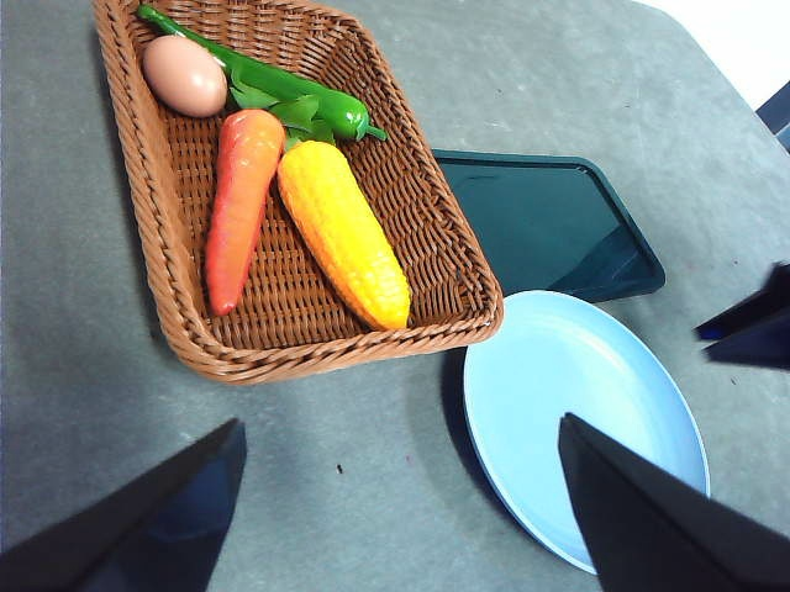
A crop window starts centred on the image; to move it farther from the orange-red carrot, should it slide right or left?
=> right
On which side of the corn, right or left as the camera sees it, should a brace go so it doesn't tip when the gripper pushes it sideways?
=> left
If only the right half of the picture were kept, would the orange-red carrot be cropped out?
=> yes
